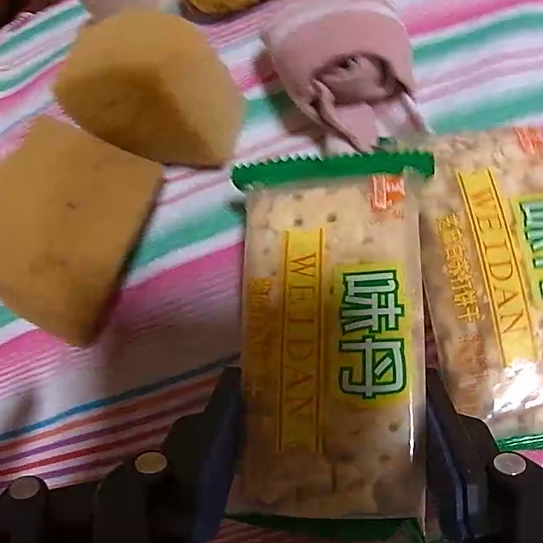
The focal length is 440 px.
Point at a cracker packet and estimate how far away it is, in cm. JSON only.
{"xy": [331, 261], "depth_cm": 11.1}
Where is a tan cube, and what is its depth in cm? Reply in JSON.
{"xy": [141, 80], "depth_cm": 11.4}
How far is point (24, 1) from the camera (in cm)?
39.1
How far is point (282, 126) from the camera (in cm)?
17.0
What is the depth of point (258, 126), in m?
0.172
